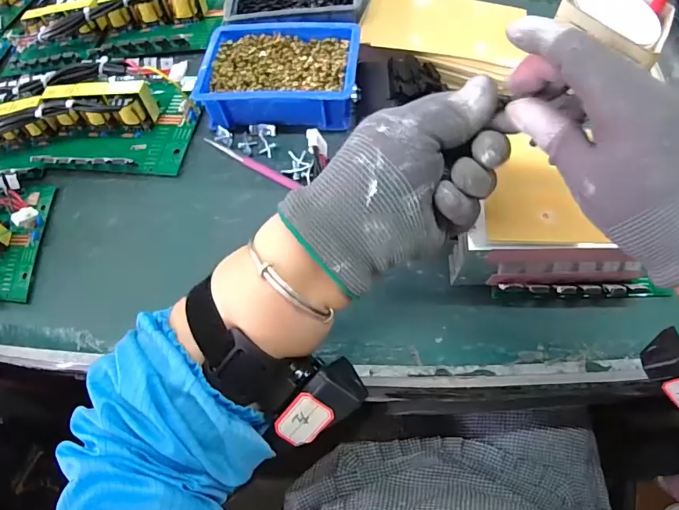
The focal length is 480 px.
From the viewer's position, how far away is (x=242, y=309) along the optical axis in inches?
9.94

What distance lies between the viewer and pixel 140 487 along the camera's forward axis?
228mm

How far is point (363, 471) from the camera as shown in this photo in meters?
0.48

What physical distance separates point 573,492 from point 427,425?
186mm

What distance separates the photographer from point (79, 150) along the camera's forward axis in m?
0.46

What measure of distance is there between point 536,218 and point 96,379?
0.988 feet

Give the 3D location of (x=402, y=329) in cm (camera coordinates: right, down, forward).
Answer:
(4.9, 5.9, 37.5)

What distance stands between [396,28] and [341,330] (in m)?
0.30

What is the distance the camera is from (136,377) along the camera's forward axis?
0.791 feet

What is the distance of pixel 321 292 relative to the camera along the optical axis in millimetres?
259

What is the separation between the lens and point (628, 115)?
6.66 inches

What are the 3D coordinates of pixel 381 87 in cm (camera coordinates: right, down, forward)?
(3.5, -15.8, 43.3)

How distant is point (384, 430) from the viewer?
1.814ft

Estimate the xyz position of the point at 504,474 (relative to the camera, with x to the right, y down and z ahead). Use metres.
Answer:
(0.167, 0.231, 0.445)

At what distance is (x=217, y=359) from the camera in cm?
25.0
